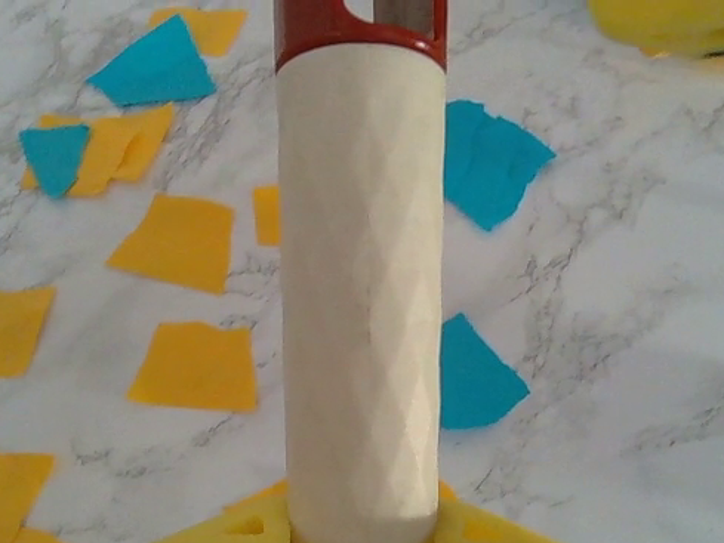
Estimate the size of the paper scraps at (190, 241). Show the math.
Real size: about 5.5 cm
Endpoints: (136, 228), (230, 252)
Apparent size = sqrt((230 - 136)^2 + (252 - 228)^2) = 97 px
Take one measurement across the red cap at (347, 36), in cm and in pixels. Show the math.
Real size: about 2.2 cm
Endpoints: (274, 36), (444, 36)
Apparent size = 444 - 274 = 170 px
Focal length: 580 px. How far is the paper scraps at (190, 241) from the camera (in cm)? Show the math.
Distance from the camera = focal length * real size / apparent size = 580 * 5.5 / 97 = 32.9 cm
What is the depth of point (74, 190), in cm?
32.9
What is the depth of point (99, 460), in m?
0.256
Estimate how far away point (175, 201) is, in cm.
32.6
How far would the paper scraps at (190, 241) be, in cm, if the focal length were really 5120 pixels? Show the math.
Distance from the camera = focal length * real size / apparent size = 5120 * 5.5 / 97 = 290.3 cm
